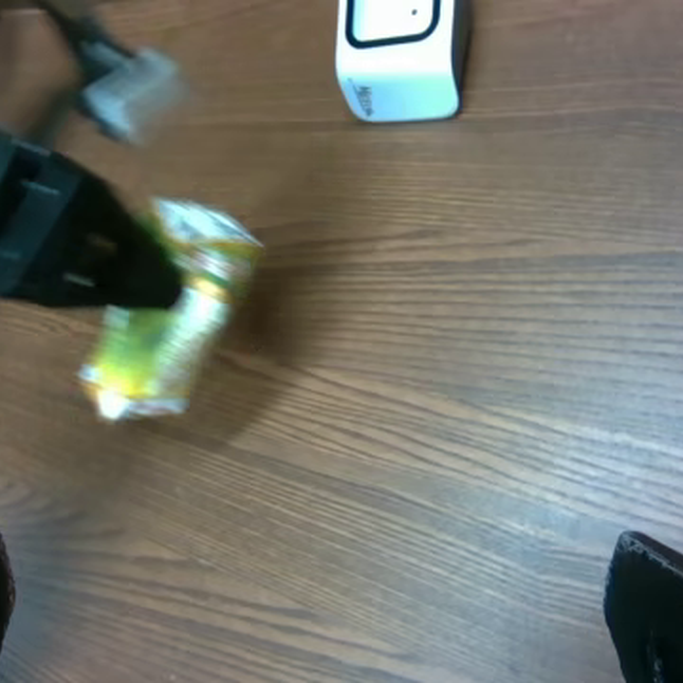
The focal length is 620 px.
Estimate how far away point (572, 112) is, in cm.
43.6
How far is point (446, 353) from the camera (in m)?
0.426
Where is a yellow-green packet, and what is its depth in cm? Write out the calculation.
Pixel: (156, 342)
Opposite edges: (124, 417), (213, 212)
Span in the image = sqrt((213 - 124)^2 + (417 - 212)^2) = 223 px
True span ≈ 13.3 cm
Distance = focal length * true span / span in the image = 620 * 13.3 / 223 = 37.0 cm
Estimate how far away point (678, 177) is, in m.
0.393
